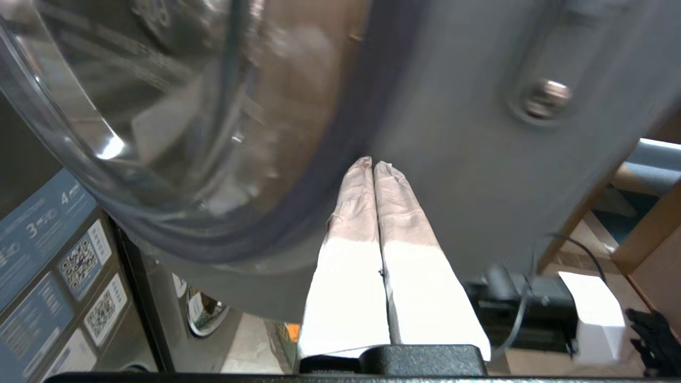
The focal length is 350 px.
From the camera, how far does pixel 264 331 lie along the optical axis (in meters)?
1.693

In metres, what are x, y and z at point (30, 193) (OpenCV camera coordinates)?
(-0.415, -0.002, 0.465)

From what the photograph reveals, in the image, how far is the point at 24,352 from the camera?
469 mm

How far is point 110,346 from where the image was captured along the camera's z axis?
0.695 meters

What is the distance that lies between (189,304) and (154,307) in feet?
0.652

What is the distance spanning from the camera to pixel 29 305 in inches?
18.57

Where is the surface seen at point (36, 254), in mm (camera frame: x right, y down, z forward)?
(-420, 81, 481)

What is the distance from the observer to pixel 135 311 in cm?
79.8

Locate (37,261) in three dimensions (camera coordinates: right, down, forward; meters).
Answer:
(-0.421, 0.092, 0.483)

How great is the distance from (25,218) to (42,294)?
11.8 cm

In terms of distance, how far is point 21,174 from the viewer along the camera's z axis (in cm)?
45.1

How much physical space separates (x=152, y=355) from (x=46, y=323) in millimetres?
461

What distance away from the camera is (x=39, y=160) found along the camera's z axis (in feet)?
1.574

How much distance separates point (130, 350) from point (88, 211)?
0.370 m

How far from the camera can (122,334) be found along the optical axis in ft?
2.427

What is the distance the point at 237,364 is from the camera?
5.111 feet

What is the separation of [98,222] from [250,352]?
119.5 centimetres
